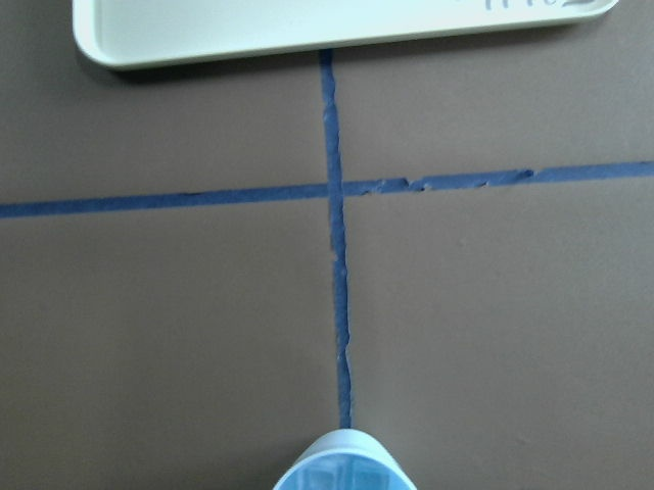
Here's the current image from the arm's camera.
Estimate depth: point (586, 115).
Close to 31.5 cm.
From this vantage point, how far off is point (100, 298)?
It's about 31.3 cm away.
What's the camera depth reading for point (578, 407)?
Maybe 29.1 cm.
